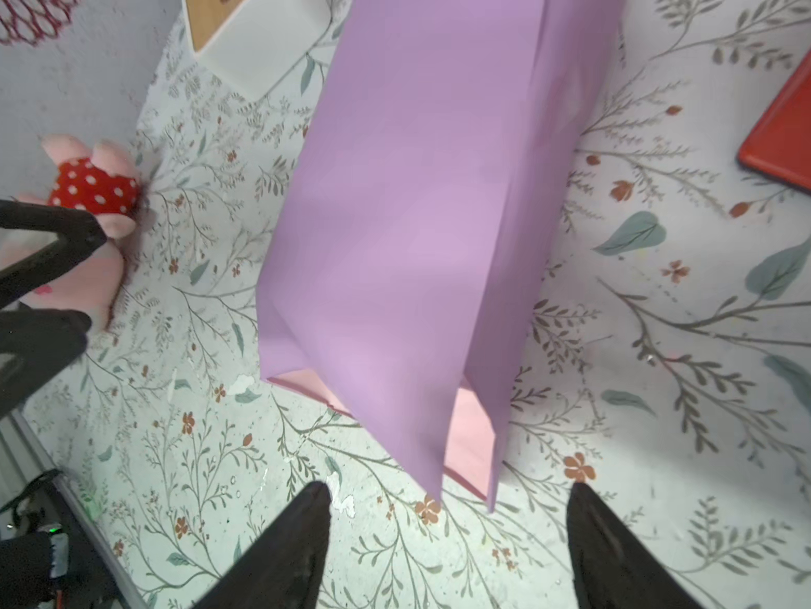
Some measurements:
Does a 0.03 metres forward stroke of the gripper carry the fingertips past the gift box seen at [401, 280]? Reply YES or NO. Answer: NO.
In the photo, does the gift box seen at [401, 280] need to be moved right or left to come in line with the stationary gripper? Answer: Right.
